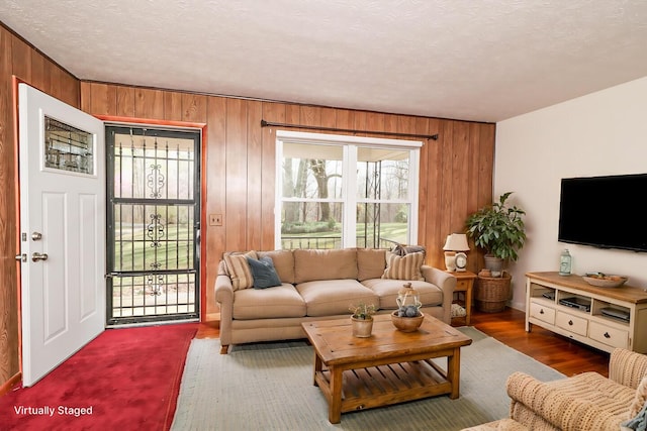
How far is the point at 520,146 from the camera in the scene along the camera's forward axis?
15.2ft

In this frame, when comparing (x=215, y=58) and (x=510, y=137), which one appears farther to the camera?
(x=510, y=137)

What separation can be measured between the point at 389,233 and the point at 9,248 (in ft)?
13.0

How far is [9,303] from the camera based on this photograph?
2.52m

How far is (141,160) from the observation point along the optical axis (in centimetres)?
391

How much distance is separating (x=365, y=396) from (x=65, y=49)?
350 cm

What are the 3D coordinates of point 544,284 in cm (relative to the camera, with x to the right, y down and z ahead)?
(232, 72, 367)

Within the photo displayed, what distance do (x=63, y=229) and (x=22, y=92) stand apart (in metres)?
1.07

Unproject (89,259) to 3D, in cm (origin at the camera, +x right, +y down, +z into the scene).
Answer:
(-223, 42, 333)

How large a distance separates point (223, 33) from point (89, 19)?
87 centimetres

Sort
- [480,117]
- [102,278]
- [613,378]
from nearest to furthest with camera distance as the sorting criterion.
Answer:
1. [613,378]
2. [102,278]
3. [480,117]

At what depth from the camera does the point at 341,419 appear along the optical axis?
2.21m

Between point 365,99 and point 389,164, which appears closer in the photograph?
point 365,99

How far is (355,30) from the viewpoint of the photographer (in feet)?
7.95

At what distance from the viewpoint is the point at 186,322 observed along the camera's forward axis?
13.1ft

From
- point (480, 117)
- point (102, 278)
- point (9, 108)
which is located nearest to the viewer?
point (9, 108)

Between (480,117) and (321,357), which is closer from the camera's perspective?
(321,357)

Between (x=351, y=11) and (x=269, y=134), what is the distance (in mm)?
2184

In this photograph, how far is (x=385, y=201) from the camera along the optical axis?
15.6 feet

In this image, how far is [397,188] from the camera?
4.83 meters

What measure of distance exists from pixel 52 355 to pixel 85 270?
2.56 ft

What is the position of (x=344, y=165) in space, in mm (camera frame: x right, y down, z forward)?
(270, -658, 4559)

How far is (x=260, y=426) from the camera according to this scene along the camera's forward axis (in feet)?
7.00
